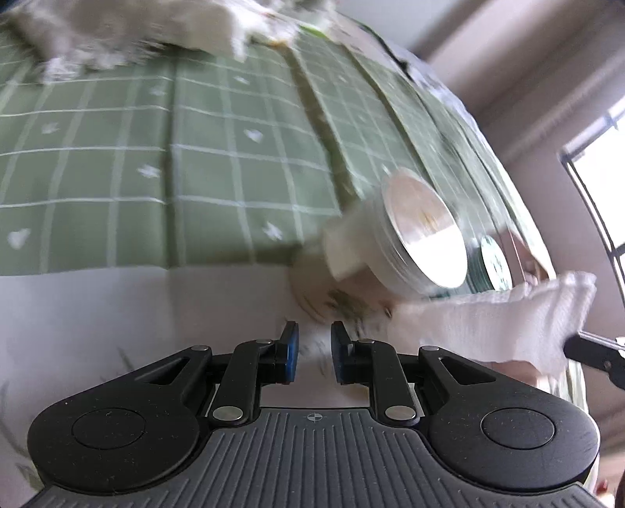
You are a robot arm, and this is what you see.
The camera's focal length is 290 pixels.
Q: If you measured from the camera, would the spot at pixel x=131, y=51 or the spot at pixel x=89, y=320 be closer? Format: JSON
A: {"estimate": "spot at pixel x=89, y=320"}
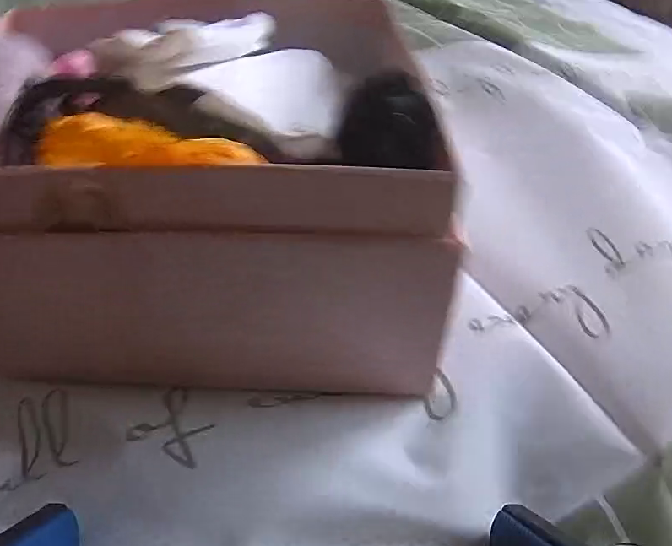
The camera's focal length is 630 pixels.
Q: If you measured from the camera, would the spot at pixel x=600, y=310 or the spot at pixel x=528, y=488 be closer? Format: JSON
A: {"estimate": "spot at pixel x=528, y=488"}
